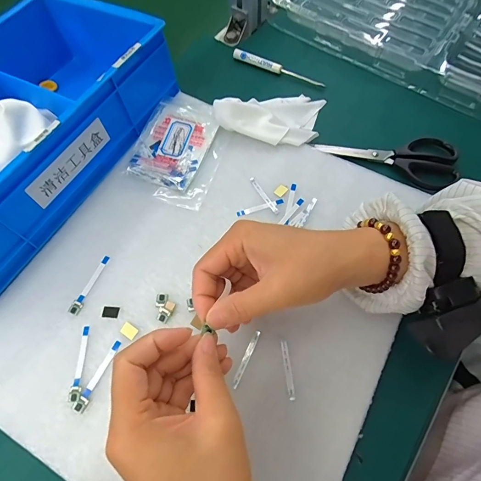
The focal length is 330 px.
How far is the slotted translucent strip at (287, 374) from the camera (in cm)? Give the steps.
Edges: (283, 340), (293, 401)
Real span ≈ 5.2 cm
Span in the image = sqrt((293 - 283)^2 + (401 - 340)^2) = 62 px
Depth = focal length * real span / span in the image = 330 * 5.2 / 62 = 27.7 cm
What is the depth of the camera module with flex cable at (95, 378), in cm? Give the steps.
Edges: (121, 343), (75, 411)
Real span ≈ 6.9 cm
Span in the image = sqrt((121 - 75)^2 + (411 - 343)^2) = 82 px
Depth = focal length * real span / span in the image = 330 * 6.9 / 82 = 27.8 cm
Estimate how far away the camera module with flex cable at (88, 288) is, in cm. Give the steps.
Edges: (110, 257), (71, 314)
Real span ≈ 6.4 cm
Span in the image = sqrt((110 - 71)^2 + (314 - 257)^2) = 69 px
Depth = focal length * real span / span in the image = 330 * 6.4 / 69 = 30.6 cm
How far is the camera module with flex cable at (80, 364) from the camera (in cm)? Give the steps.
Edges: (89, 325), (72, 404)
Real span ≈ 6.8 cm
Span in the image = sqrt((89 - 72)^2 + (404 - 325)^2) = 81 px
Depth = focal length * real span / span in the image = 330 * 6.8 / 81 = 27.7 cm
